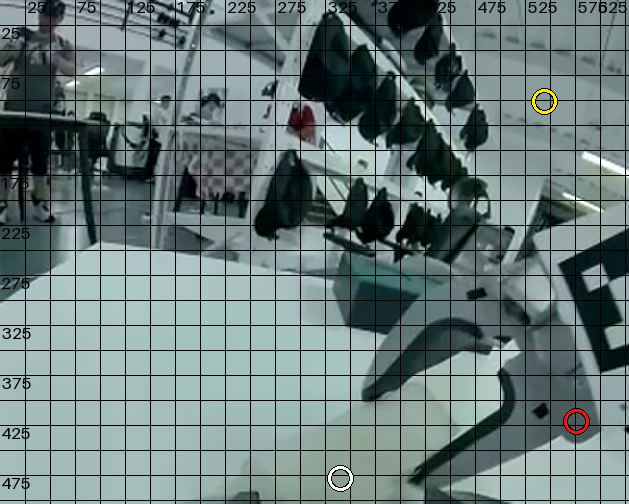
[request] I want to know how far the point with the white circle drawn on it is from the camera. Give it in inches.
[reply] ~5.3 inches
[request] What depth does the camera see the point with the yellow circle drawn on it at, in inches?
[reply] ~125.0 inches
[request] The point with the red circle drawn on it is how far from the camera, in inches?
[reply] ~3.9 inches
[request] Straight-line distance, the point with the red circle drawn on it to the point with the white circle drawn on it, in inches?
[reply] ~5.0 inches
